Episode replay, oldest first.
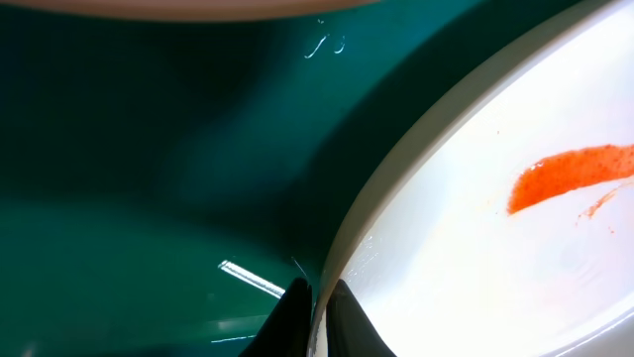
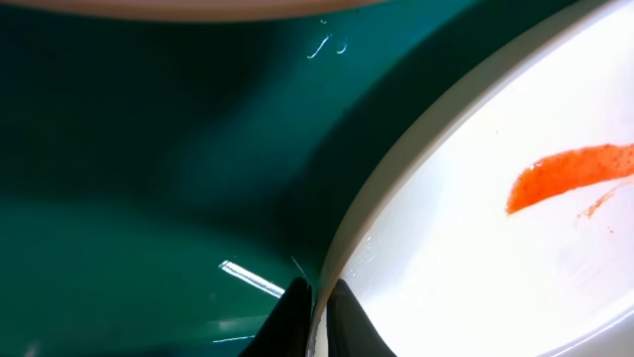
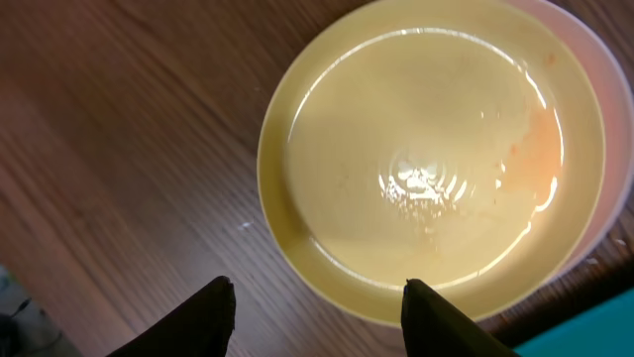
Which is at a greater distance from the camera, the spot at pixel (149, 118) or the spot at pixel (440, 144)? spot at pixel (149, 118)
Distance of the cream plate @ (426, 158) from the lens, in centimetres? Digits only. 20.7
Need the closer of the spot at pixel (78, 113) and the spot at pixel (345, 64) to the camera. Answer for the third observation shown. spot at pixel (345, 64)
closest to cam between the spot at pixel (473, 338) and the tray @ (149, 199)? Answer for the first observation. tray @ (149, 199)
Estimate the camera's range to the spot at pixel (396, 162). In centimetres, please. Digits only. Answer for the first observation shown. 8.5
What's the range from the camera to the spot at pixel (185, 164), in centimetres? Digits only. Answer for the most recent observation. 24.1
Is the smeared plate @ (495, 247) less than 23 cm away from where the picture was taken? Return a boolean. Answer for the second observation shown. true
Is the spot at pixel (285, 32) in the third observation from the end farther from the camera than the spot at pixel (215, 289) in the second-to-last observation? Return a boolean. false
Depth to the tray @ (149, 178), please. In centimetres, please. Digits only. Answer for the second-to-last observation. 7.7
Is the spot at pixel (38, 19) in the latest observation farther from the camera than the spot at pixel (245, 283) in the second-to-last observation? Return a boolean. true
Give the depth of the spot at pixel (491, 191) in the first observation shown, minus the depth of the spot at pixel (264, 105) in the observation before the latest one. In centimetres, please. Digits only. 2.9
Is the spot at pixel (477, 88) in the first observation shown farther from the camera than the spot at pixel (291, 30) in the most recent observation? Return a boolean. false
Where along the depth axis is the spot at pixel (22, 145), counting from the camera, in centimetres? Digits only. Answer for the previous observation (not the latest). 6.6
